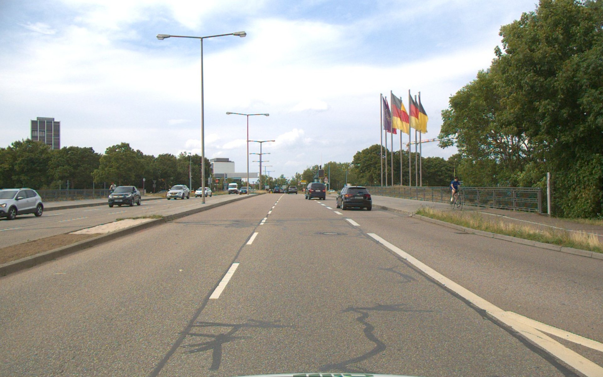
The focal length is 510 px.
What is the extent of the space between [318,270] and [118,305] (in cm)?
367

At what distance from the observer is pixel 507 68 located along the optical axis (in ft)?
66.0

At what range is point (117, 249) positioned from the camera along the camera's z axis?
11362mm

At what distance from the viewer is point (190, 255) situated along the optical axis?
10666 millimetres

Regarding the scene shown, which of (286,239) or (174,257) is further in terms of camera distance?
(286,239)

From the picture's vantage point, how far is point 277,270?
29.5 feet

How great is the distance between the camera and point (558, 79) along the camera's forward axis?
17824 mm

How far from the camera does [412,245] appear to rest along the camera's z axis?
1285 centimetres

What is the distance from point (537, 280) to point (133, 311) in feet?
20.9

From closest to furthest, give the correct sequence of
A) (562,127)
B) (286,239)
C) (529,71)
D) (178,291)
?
1. (178,291)
2. (286,239)
3. (529,71)
4. (562,127)

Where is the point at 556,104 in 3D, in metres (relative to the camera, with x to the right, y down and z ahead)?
(8.98, -2.77, 18.19)

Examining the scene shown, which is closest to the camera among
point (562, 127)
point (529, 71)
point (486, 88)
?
point (529, 71)

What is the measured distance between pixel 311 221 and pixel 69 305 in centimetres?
1382

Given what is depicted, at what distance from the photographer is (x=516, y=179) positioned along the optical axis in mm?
25098

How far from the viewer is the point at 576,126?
60.6ft

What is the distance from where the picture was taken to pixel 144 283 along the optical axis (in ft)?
25.3

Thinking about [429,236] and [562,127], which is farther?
[562,127]

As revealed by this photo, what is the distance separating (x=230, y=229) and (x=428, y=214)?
9.94 m

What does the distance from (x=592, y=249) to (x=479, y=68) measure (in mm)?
14843

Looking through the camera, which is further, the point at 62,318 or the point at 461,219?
the point at 461,219

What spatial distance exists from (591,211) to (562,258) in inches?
368

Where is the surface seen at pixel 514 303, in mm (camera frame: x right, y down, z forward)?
(2759, 1489, 6734)

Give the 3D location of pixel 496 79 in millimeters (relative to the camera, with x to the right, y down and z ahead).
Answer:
(8913, -4749, 23786)
